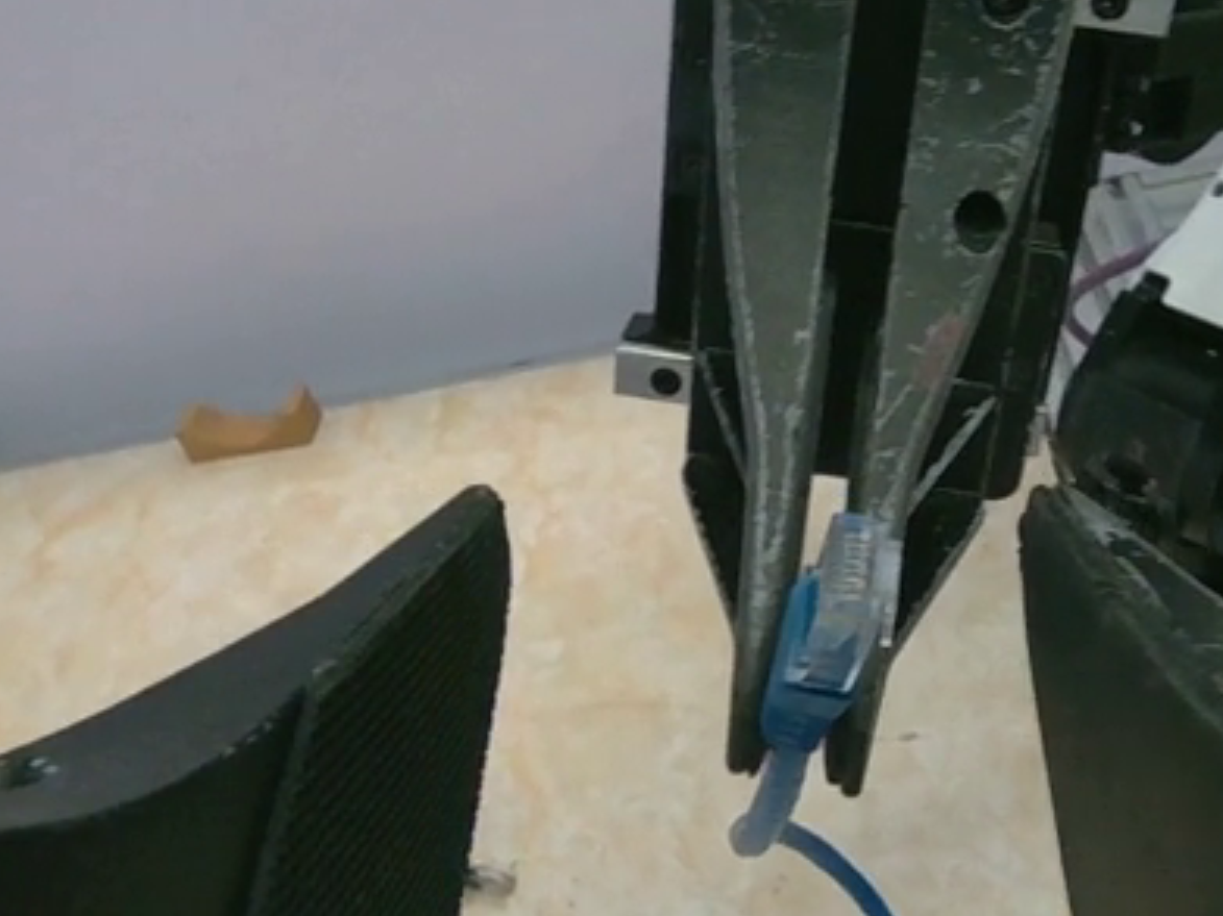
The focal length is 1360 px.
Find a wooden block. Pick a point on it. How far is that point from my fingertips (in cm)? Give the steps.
Where the fingertips would meet: at (766, 523), depth: about 14.9 cm
Wooden block: at (214, 439), depth: about 78.0 cm
Forward = object depth - fingertip depth = 78.0 - 14.9 = 63.1 cm
Right of the fingertips: about -31.9 cm
Down from the fingertips: about 3.4 cm
Distance = sqrt(forward^2 + right^2 + down^2) = sqrt(63.1^2 + (-31.9)^2 + 3.4^2) = 70.8 cm
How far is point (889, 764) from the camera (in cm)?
53.4
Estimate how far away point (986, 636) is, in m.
0.570
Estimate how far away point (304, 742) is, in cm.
8.1
